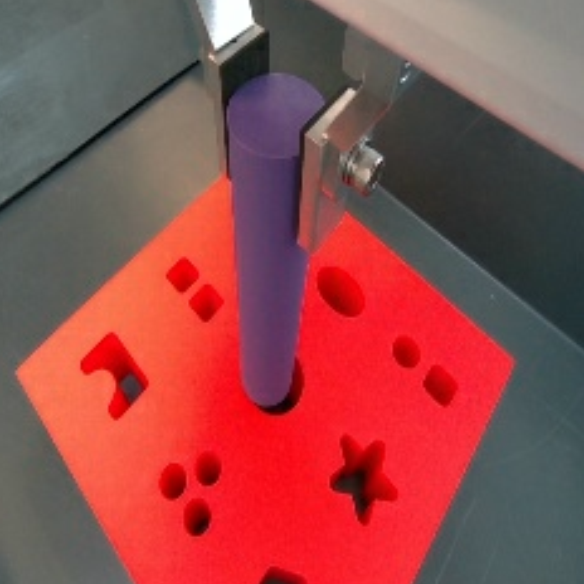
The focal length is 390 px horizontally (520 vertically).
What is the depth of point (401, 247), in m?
0.35
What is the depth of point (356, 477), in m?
0.26
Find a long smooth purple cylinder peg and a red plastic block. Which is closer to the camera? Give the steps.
Long smooth purple cylinder peg: at (268, 117), depth: about 12.5 cm
Red plastic block: at (361, 436), depth: about 22.9 cm
Compare the depths: 12.5 < 22.9
Answer: long smooth purple cylinder peg
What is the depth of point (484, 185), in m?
0.32
